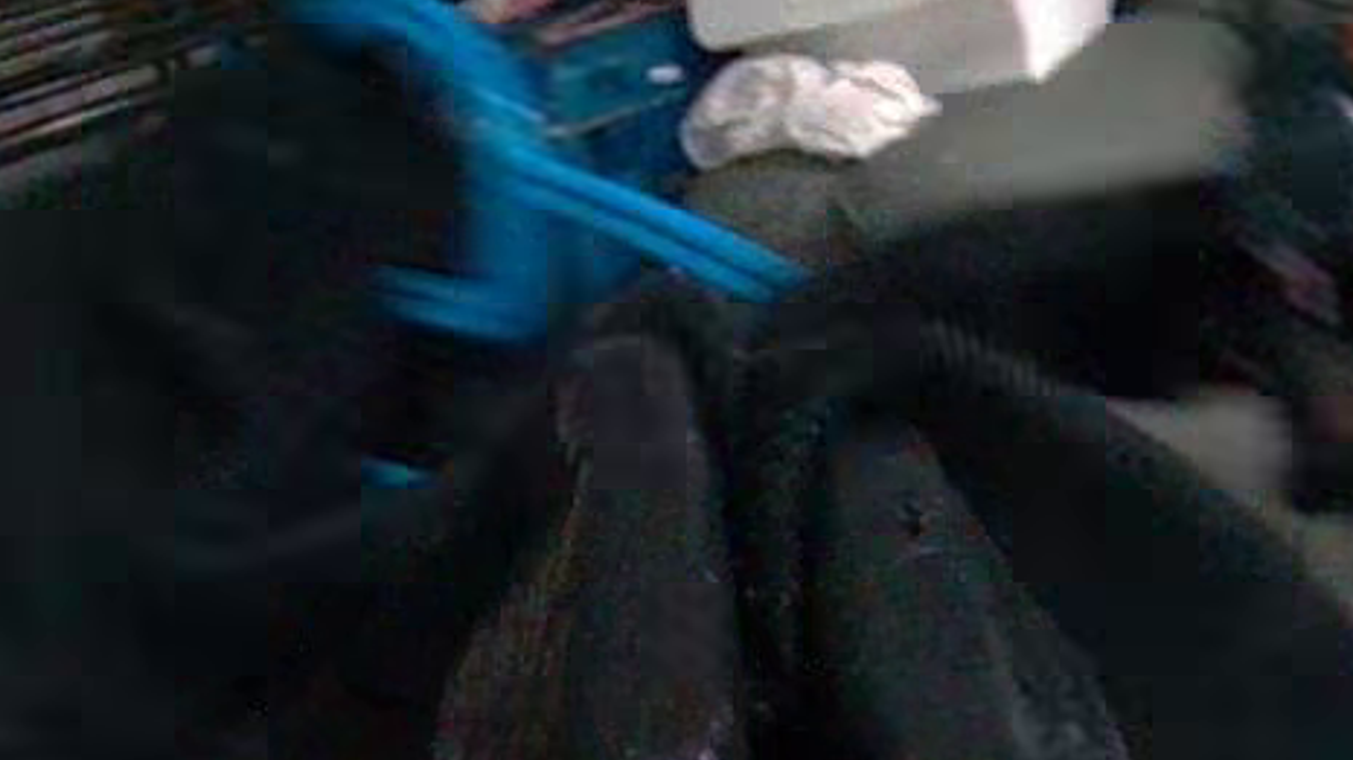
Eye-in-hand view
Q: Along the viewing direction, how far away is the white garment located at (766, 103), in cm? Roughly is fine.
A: 111 cm.
